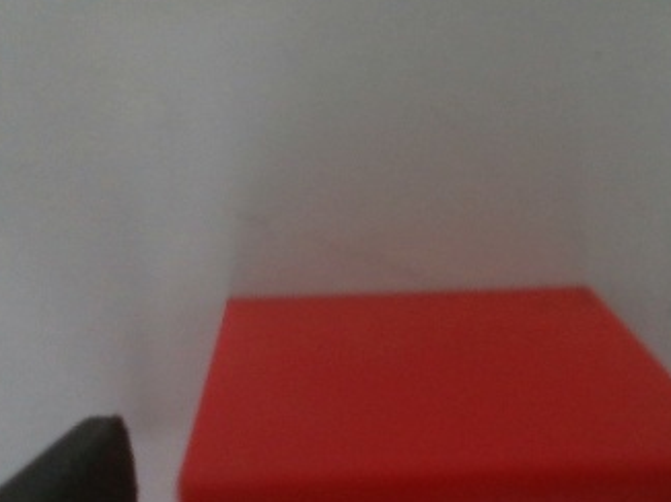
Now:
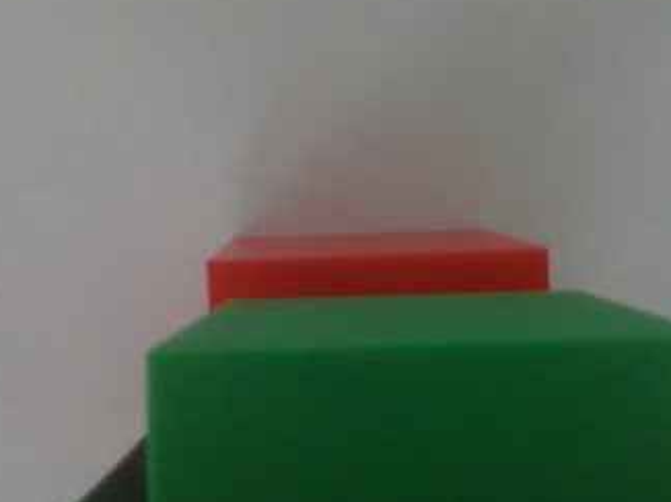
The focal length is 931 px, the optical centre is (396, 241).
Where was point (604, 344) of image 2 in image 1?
on the gripper
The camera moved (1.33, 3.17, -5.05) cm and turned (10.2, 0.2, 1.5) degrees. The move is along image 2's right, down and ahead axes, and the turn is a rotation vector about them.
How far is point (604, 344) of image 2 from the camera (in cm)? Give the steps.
In image 1: it moves with the camera, so can't triangulate
Estimated depth ≈ 10.1 cm
